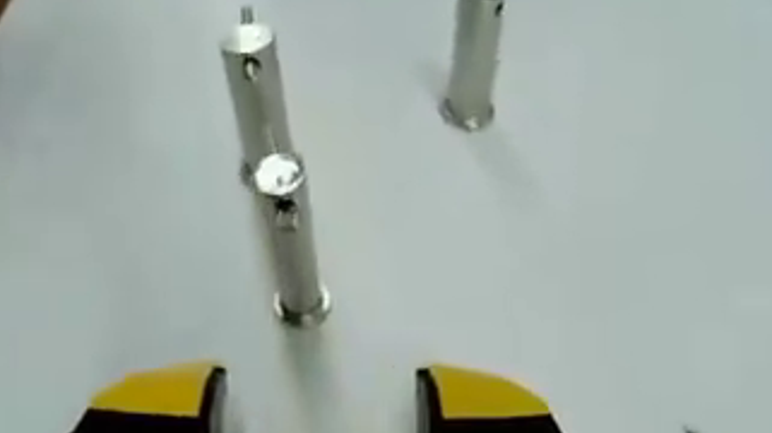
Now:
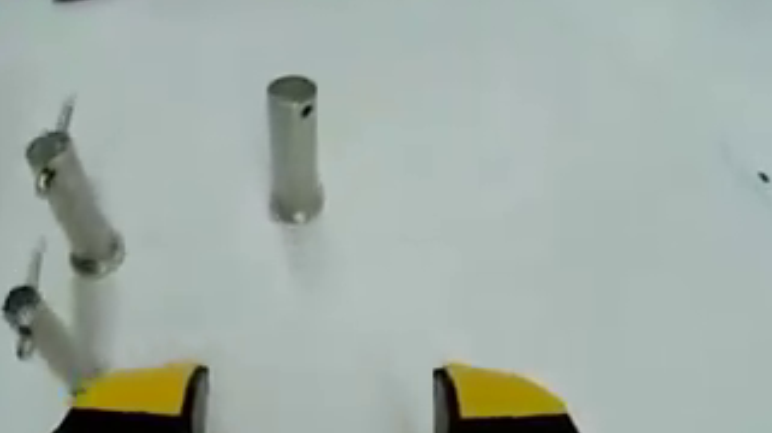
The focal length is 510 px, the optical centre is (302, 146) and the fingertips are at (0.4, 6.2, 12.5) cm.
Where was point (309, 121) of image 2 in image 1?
[498, 21]
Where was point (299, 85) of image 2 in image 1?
out of view
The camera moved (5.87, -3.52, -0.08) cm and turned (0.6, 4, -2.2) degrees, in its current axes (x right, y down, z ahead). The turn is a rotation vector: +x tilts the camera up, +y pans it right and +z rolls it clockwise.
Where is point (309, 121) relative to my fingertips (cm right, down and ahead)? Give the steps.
Same point in image 1: (498, 21)
Lens distortion: too large to triangulate
Estimated depth ≈ 19.5 cm
Right of the camera = (x - centre x) × depth / focal length = (309 - 302) × 19.5 / 510 = 0.3 cm
Down from the camera = (y - centre y) × depth / focal length = (121 - 146) × 19.5 / 510 = -1.0 cm
Offset = (right, down, depth) - fingertips = (0.3, -1.0, 19.5) - (0.4, 6.2, 12.5) = (-0.1, -7.2, 7.0) cm
If I closed now, would that point be between the fingertips? no
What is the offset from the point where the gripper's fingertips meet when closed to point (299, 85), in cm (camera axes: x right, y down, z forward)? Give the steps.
Same point in image 1: out of view, so can't triangulate
Estimated depth ≈ 19.6 cm
Right of the camera = (x - centre x) × depth / focal length = (299 - 302) × 19.6 / 510 = -0.1 cm
Down from the camera = (y - centre y) × depth / focal length = (85 - 146) × 19.6 / 510 = -2.3 cm
Offset = (right, down, depth) - fingertips = (-0.1, -2.3, 19.6) - (0.4, 6.2, 12.5) = (-0.5, -8.5, 7.1) cm
If I closed now, would that point be between the fingertips? no
